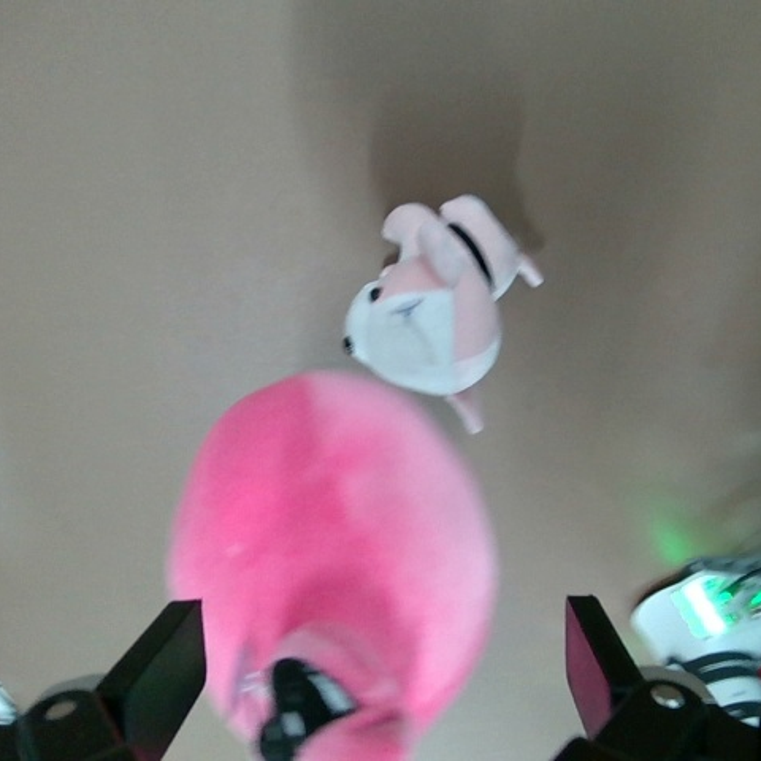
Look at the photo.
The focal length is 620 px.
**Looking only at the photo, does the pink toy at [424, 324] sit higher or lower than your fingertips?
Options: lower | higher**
higher

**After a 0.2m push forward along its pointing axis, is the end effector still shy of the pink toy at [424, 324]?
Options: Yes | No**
Yes

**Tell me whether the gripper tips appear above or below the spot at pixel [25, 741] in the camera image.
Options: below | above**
above

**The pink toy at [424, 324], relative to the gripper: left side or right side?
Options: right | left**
right

